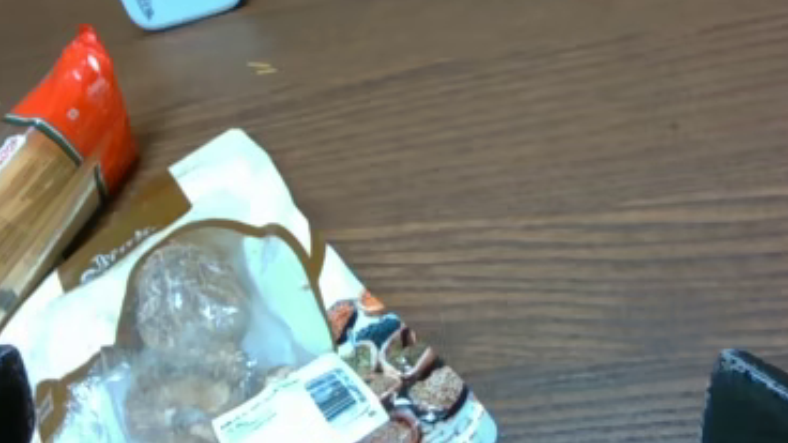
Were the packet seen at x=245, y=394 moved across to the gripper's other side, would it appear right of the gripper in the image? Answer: yes
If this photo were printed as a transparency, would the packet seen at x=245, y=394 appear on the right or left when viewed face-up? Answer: left
